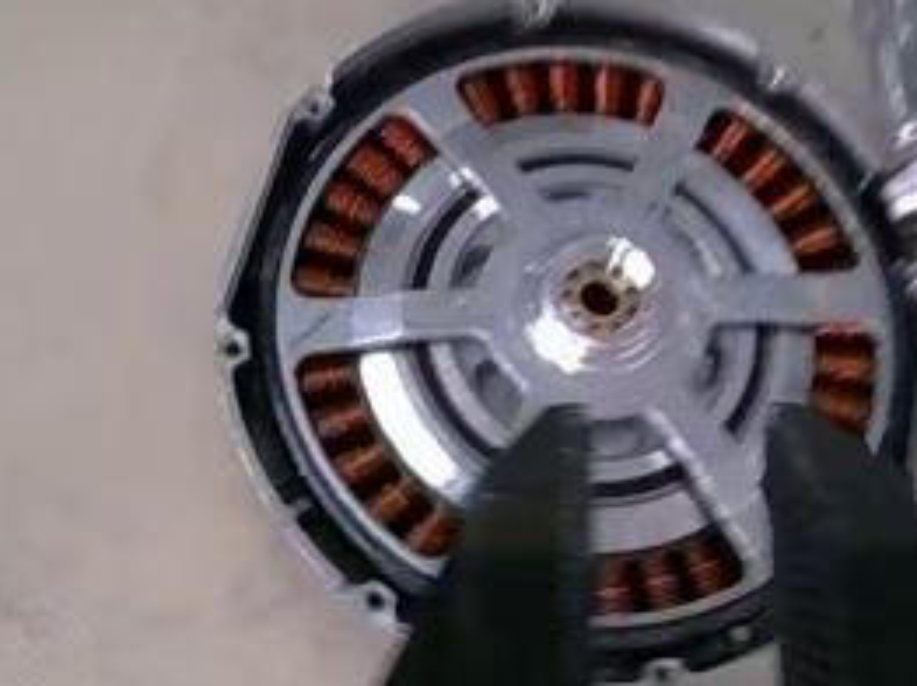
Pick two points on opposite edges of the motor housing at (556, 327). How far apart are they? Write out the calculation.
True size ≈ 8.3 cm
Opposite edges: (240, 241), (895, 419)
Apparent size = √((895 − 240)² + (419 − 241)²) = 679 px
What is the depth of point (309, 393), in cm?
15.8
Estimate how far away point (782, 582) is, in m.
0.09
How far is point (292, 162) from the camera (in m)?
0.17
